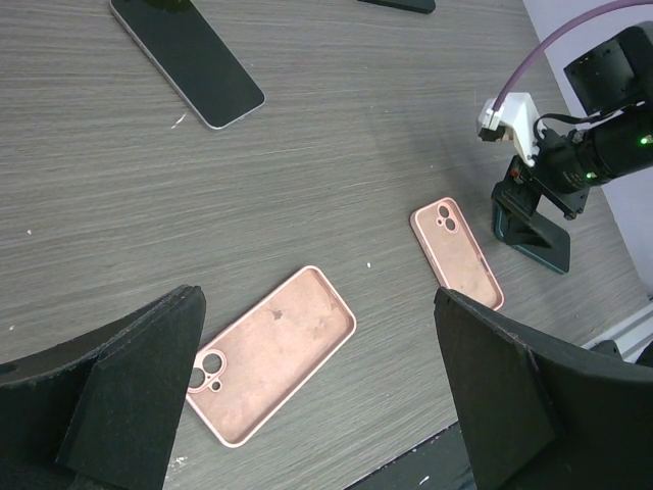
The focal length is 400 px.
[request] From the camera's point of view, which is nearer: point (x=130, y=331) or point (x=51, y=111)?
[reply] point (x=130, y=331)
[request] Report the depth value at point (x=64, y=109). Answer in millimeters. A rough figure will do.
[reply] about 340 mm
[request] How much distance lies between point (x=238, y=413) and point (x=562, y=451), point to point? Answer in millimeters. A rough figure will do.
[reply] about 308 mm
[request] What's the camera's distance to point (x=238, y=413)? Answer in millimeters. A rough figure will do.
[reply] about 336 mm
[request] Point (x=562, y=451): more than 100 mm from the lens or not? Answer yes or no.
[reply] no
